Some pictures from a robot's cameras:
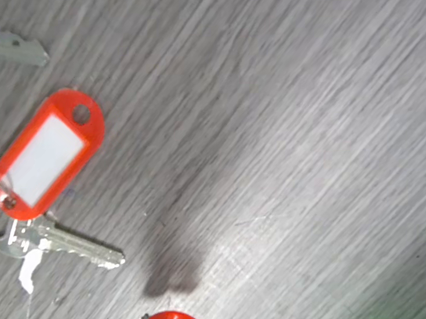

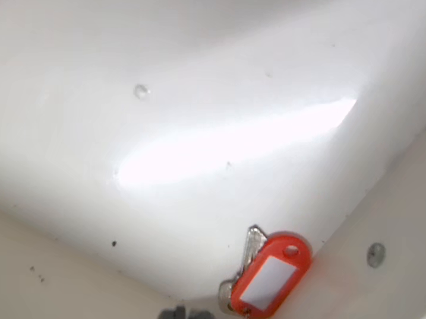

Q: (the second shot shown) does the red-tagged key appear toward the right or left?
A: Right
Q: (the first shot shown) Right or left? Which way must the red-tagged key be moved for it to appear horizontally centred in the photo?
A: Right
